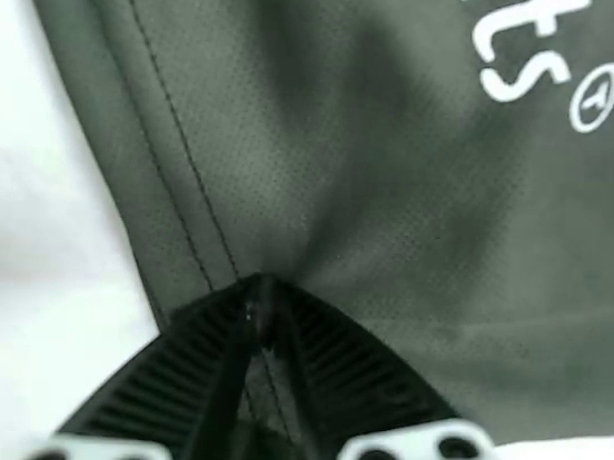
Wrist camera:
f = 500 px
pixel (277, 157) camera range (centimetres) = 11
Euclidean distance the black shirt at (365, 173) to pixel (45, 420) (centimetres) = 11
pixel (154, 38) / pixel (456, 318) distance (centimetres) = 9
